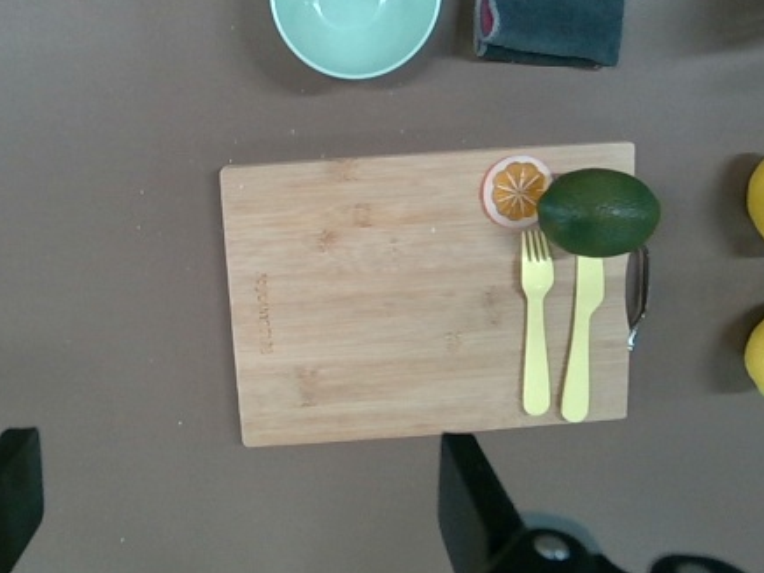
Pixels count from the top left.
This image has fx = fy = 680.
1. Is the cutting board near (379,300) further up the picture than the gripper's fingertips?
Yes.
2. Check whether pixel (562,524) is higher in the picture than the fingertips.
No.
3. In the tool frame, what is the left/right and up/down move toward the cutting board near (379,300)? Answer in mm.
Right: 86 millimetres / down: 65 millimetres.
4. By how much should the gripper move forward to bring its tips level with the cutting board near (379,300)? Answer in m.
0.385 metres.
